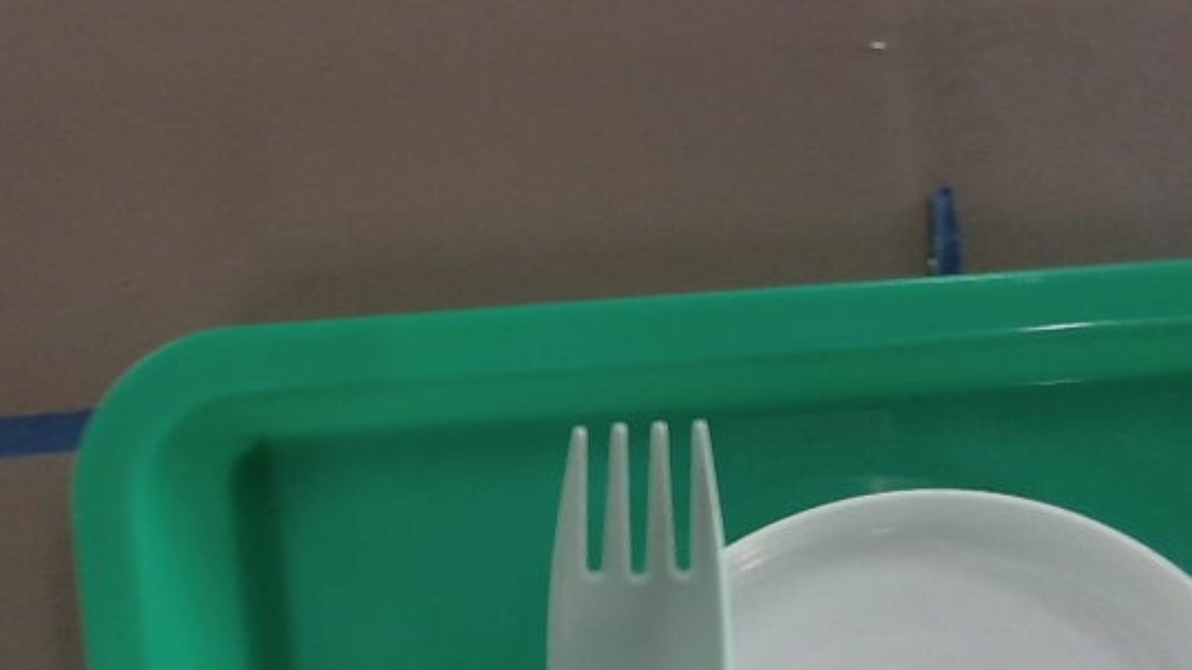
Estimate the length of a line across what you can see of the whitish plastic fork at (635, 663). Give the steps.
Actual size ≈ 2.6 cm
Edges: (547, 663), (726, 663)
Size in the image = 726 - 547 = 179 px
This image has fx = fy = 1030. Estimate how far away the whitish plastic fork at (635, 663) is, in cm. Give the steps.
Depth = focal length · actual size / size in the image = 1030 · 2.6 / 179 = 15.0 cm
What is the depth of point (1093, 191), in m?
0.265
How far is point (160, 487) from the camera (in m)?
0.226
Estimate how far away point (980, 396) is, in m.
0.260
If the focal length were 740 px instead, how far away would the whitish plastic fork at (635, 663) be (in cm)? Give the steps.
Depth = focal length · actual size / size in the image = 740 · 2.6 / 179 = 10.7 cm
